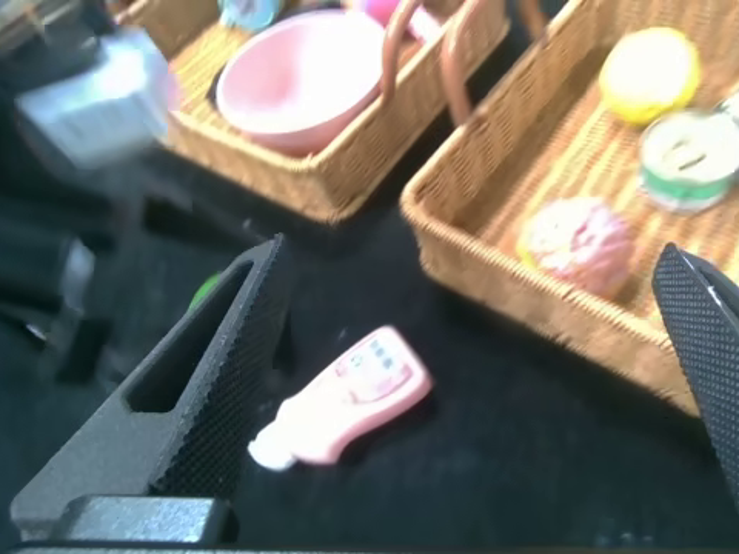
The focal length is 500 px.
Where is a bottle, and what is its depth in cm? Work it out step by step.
Position in the image: (344, 396)
Endpoints: (264, 465), (415, 351)
Apparent size = sqrt((415 - 264)**2 + (465 - 351)**2) = 189 px
Actual size ~ 11.6 cm
Depth = focal length * actual size / apparent size = 500 * 11.6 / 189 = 30.7 cm
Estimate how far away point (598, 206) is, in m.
0.304
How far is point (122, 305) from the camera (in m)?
0.423
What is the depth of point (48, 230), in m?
0.194
